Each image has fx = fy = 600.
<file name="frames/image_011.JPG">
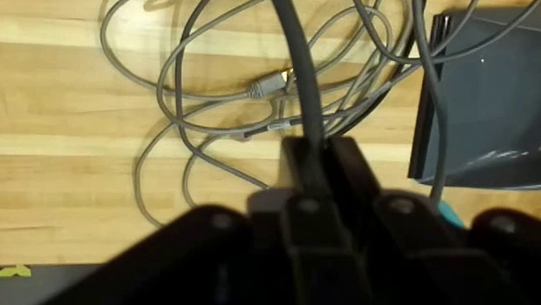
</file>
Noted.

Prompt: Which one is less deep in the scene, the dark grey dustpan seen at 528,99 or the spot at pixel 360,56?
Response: The spot at pixel 360,56

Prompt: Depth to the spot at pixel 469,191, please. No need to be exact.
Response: 776 millimeters

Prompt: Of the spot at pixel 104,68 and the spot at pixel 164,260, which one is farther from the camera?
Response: The spot at pixel 104,68

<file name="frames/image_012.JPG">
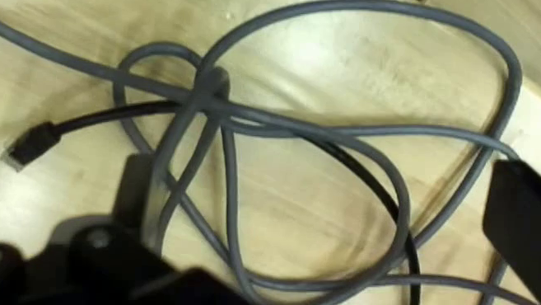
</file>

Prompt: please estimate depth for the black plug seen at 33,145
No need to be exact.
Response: 276 millimeters

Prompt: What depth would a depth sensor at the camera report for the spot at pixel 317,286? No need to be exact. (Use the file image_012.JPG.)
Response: 357 millimeters

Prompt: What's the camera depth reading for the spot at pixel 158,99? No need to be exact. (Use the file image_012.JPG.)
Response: 291 millimeters

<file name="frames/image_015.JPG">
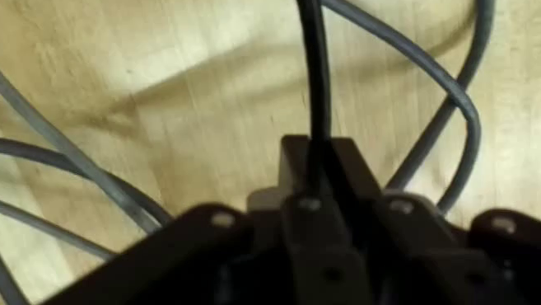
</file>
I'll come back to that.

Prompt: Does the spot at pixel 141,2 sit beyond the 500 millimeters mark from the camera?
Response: No

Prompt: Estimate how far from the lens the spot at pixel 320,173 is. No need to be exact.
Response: 147 millimeters

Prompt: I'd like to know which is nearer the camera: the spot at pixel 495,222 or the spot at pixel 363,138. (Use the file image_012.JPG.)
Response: The spot at pixel 495,222

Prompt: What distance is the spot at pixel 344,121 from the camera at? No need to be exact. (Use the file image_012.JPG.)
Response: 322 millimeters

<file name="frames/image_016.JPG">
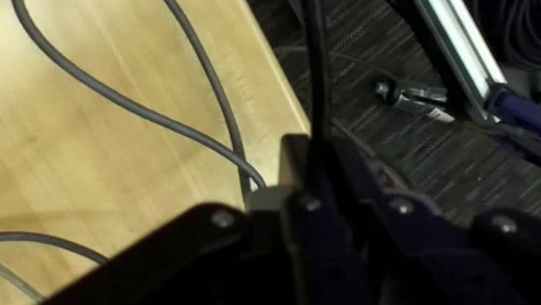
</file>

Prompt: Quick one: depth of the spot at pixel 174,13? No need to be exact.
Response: 368 millimeters

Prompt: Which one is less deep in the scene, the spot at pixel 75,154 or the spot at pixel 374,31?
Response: The spot at pixel 75,154

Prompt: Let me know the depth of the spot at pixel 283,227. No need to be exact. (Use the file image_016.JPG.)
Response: 121 millimeters

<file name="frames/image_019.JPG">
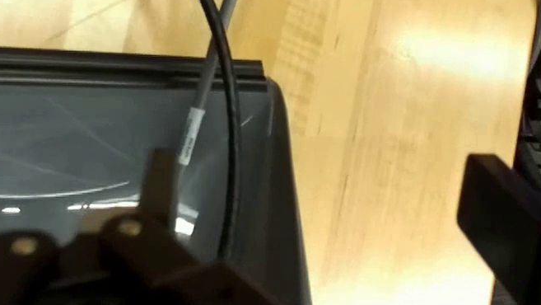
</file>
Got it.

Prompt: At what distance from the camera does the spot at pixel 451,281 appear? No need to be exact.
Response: 377 millimeters

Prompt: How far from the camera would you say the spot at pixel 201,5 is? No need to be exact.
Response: 289 millimeters

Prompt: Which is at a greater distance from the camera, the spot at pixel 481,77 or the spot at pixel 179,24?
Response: The spot at pixel 481,77

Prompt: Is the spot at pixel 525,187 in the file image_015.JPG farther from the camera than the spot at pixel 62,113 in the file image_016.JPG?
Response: No

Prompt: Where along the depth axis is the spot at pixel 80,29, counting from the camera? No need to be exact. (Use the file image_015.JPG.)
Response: 222 millimeters

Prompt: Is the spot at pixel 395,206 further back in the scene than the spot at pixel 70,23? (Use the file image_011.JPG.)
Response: No

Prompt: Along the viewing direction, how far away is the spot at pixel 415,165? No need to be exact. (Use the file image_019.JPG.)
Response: 360 millimeters

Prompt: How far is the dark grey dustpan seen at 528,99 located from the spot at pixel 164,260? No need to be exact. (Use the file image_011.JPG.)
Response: 653 millimeters

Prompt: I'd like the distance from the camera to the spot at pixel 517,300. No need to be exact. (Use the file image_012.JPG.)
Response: 397 millimeters

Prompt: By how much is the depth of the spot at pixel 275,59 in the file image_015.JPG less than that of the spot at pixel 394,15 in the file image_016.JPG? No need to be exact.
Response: 1203 millimeters

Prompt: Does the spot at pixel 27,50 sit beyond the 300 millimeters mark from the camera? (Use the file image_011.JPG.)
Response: Yes

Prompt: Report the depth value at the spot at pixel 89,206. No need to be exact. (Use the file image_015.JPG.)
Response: 262 millimeters

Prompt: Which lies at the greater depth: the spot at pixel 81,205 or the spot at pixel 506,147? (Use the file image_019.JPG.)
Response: The spot at pixel 506,147

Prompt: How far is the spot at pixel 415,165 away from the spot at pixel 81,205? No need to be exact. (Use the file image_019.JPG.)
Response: 194 millimeters

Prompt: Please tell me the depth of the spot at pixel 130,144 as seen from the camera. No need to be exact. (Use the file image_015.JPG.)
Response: 252 millimeters

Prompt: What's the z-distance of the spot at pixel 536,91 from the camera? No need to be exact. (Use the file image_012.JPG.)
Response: 343 millimeters

